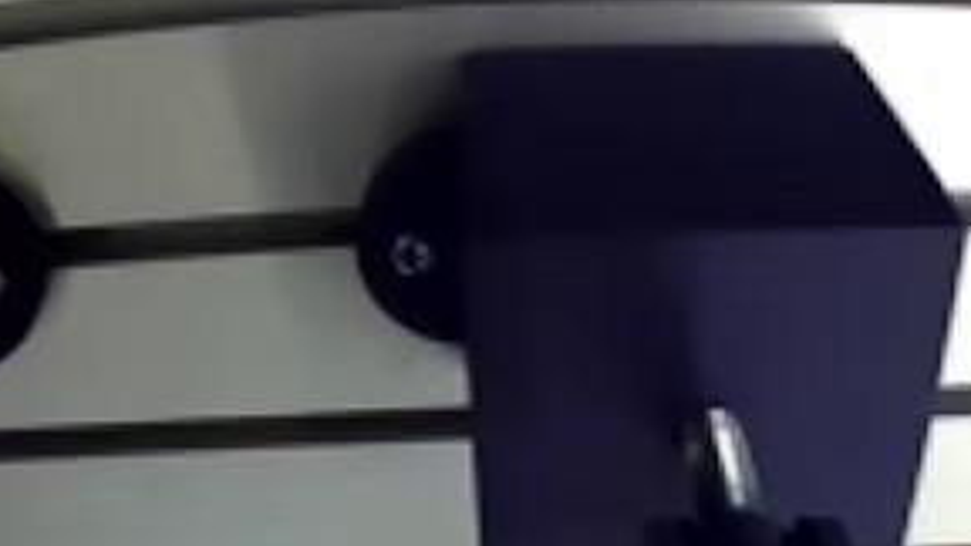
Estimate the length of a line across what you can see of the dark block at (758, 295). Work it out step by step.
Actual size ≈ 7.6 cm
Opposite edges: (459, 337), (960, 267)
Apparent size = √((960 − 459)² + (337 − 267)²) = 506 px
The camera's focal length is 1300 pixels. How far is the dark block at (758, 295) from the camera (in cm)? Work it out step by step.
Distance from the camera = focal length × actual size ÷ apparent size = 1300 × 7.6 ÷ 506 = 19.5 cm
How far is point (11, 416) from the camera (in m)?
0.282
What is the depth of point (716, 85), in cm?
21.9
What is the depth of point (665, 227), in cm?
18.3
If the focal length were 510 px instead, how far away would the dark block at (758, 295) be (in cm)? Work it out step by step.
Distance from the camera = focal length × actual size ÷ apparent size = 510 × 7.6 ÷ 506 = 7.7 cm
